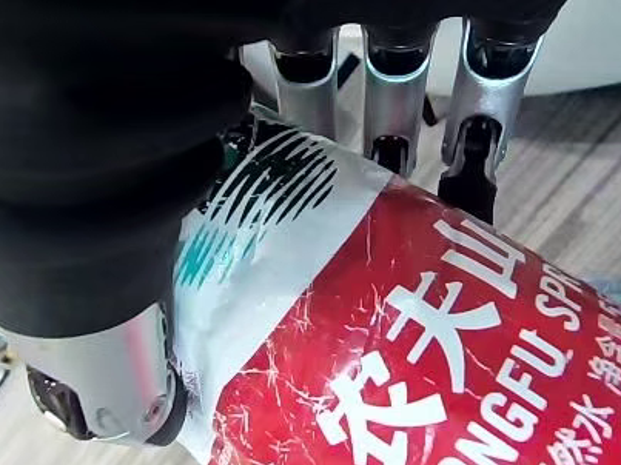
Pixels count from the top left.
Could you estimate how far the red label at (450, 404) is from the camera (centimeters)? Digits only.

7.9

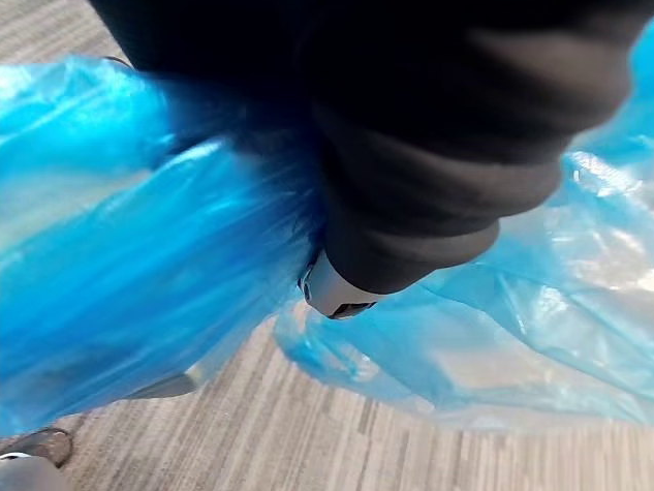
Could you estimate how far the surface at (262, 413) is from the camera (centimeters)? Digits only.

61.5

